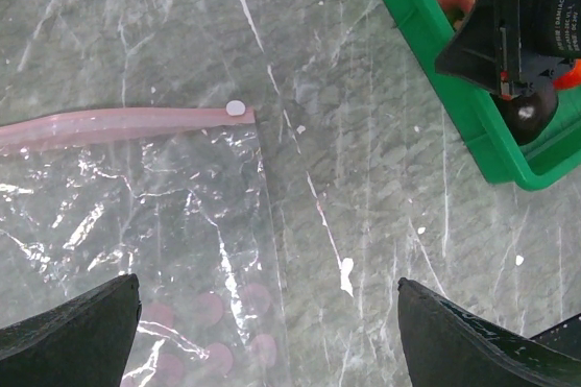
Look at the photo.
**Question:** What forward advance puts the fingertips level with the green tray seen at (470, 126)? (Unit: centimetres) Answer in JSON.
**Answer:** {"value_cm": 25.5}

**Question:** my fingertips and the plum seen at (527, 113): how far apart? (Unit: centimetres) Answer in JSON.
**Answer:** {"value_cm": 34.2}

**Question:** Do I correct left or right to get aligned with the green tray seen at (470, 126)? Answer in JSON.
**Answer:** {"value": "right"}

